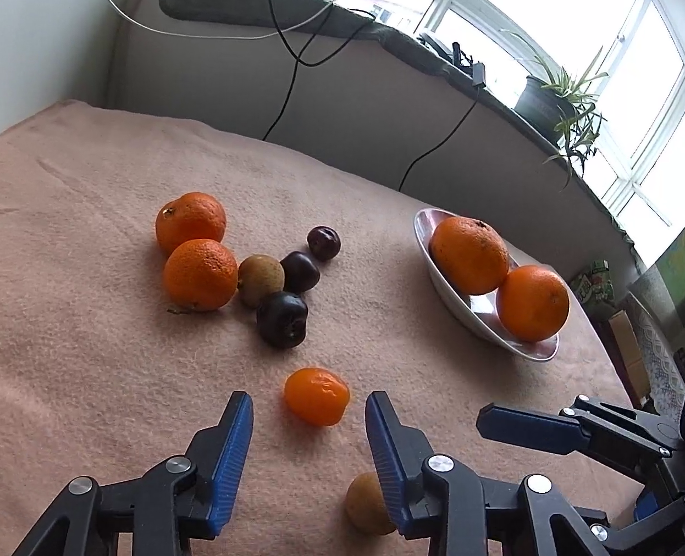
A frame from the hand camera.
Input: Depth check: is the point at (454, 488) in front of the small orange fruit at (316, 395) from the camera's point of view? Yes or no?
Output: Yes
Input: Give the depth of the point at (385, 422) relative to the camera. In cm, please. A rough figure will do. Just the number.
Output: 10
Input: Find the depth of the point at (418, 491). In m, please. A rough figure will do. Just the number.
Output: 0.07
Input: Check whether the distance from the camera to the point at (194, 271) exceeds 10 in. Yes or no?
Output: No
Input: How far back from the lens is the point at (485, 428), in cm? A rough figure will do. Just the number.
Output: 14
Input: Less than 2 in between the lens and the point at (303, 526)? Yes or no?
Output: No
